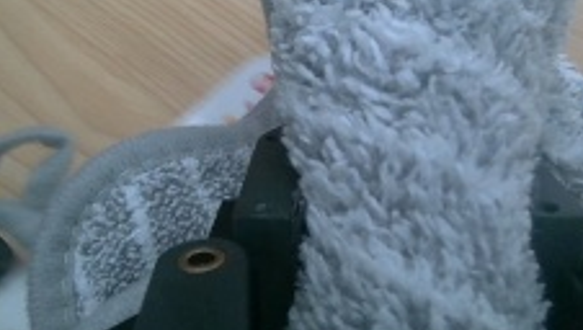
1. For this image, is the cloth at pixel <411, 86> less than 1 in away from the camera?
no
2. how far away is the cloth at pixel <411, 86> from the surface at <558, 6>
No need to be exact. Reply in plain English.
I'd say 1 in.
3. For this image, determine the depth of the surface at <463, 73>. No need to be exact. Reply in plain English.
That's 3 in.
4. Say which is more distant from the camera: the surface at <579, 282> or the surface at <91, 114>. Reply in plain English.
It's the surface at <91, 114>.
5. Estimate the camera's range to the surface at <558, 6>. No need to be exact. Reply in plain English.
Maybe 3 in.
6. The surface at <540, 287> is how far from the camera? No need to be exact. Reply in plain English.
That's 3 in.
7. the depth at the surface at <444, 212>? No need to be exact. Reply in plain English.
About 3 in from the camera.
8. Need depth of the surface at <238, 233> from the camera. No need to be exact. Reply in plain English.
Roughly 3 in from the viewpoint.
